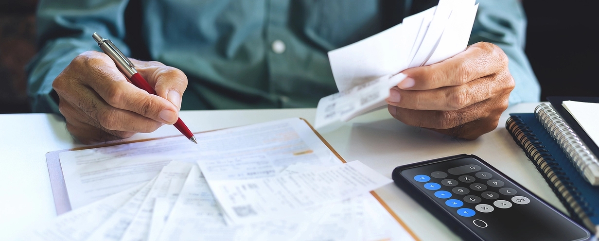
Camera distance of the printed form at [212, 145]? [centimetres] 45.3
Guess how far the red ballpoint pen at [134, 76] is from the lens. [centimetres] 44.3
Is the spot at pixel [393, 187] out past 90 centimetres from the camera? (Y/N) N.
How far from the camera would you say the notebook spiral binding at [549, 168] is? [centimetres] 40.3
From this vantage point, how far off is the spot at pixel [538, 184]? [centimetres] 40.2
